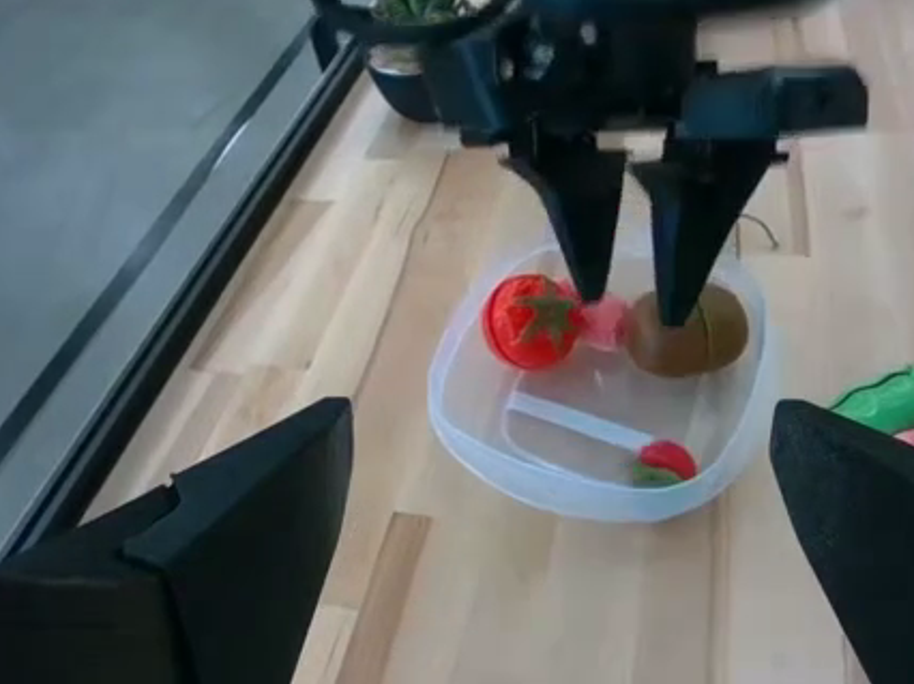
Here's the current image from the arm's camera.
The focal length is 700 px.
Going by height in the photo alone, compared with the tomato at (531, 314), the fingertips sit lower.
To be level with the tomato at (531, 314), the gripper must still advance 26.0 cm.
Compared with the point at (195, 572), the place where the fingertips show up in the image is higher.
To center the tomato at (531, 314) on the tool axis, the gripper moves 0.5 cm to the right and 7.8 cm down.
